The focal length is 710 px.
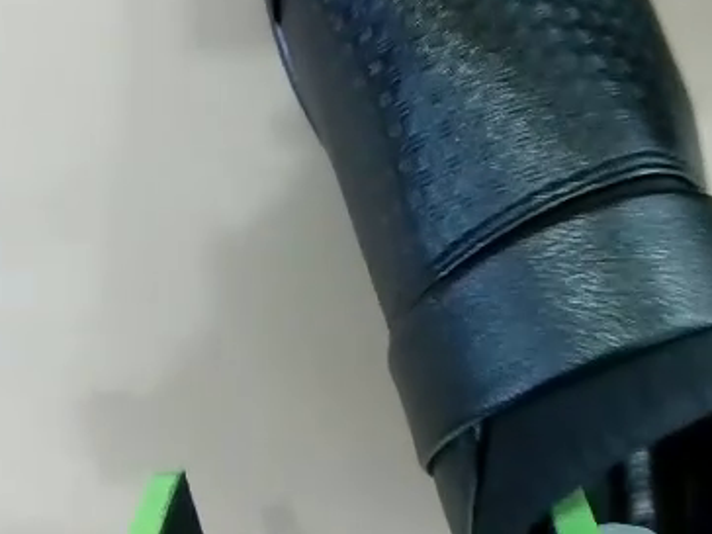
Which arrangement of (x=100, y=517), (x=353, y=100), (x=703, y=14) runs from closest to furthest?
(x=353, y=100) → (x=703, y=14) → (x=100, y=517)

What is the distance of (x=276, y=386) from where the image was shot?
0.629 ft

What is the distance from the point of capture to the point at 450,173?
0.374 feet

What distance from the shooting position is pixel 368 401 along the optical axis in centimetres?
19.5

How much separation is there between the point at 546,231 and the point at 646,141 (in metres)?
0.026

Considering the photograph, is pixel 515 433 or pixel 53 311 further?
pixel 53 311

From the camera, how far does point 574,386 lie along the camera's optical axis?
10.0 cm

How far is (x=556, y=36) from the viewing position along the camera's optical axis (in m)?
0.115

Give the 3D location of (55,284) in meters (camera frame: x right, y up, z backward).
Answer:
(-0.080, -0.004, -0.179)

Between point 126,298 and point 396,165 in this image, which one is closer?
point 396,165

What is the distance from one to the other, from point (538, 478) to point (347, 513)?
11.3 centimetres

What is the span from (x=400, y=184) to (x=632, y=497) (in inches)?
2.97

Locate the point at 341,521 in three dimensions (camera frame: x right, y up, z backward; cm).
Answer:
(-0.4, -7.6, -20.5)

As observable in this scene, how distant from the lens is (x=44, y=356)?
0.602 ft

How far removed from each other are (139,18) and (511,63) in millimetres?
99

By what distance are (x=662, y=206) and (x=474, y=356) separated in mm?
38

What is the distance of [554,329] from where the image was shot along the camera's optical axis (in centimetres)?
10.0

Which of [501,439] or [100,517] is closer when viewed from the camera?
[501,439]

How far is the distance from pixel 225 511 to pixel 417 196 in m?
0.128

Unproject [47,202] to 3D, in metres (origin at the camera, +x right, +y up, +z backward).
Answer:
(-0.080, 0.017, -0.174)

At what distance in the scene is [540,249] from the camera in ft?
0.341

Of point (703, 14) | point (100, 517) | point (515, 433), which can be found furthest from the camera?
point (100, 517)

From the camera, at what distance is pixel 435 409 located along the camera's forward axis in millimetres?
112
